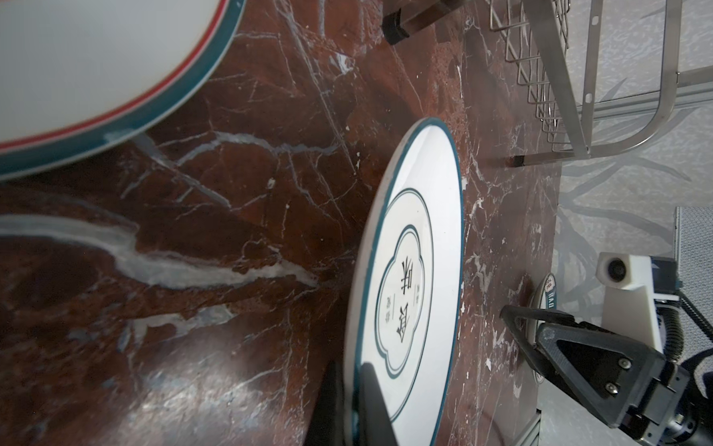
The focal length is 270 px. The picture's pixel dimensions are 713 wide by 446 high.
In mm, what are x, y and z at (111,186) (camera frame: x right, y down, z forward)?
(-78, -11, 87)

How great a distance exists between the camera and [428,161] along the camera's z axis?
0.161m

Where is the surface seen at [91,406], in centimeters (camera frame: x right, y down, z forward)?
(-8.4, 5.5, 8.6)

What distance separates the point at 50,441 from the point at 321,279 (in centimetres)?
10.5

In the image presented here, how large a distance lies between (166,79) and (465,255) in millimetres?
279

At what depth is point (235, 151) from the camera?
0.114 metres

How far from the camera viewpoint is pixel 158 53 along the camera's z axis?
8.3cm

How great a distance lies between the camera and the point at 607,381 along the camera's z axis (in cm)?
21.5

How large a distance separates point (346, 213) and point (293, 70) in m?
0.074

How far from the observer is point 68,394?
0.082 metres

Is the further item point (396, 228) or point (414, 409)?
point (414, 409)

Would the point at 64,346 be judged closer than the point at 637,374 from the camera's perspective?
Yes

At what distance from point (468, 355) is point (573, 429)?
1.876 ft

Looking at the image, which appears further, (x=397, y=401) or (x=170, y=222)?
(x=397, y=401)

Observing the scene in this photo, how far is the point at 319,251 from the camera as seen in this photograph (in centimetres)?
14.8

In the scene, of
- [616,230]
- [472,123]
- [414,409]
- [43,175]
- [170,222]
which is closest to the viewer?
[43,175]

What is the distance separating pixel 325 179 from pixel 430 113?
125mm

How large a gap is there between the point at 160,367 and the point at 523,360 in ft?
1.934

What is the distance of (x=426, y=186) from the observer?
0.559ft

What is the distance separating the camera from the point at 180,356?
102 mm

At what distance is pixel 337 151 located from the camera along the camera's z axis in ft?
0.502

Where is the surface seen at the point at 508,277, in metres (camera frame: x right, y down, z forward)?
(0.230, 0.077, 0.406)

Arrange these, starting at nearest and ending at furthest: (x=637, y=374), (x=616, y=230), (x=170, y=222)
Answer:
(x=170, y=222) → (x=637, y=374) → (x=616, y=230)
